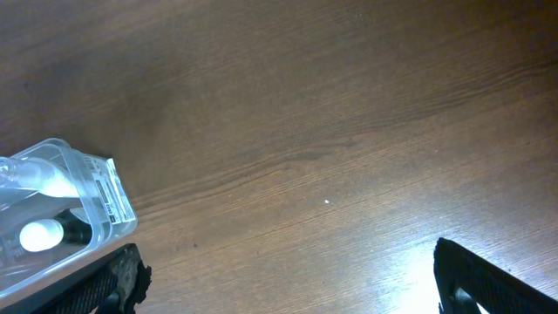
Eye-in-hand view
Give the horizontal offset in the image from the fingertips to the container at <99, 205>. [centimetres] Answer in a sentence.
The lateral move that lines the hand up with the container at <99, 205> is 20.6 centimetres to the left.

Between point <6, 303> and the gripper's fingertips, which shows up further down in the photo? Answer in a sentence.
Point <6, 303> is further down in the photo.

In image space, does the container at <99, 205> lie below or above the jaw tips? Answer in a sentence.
The container at <99, 205> appears above the jaw tips in the photo.

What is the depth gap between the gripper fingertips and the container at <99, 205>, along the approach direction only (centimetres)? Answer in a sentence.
Only counting the approach direction, the container at <99, 205> is forward of the fingertip plane by 19.8 centimetres.

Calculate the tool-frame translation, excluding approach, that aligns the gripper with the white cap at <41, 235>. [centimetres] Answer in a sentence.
It's 23.7 centimetres to the left and 11.8 centimetres down in the gripper's frame.

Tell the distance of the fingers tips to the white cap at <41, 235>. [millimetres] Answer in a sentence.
The separation between the fingertips and the white cap at <41, 235> measures 304 millimetres.

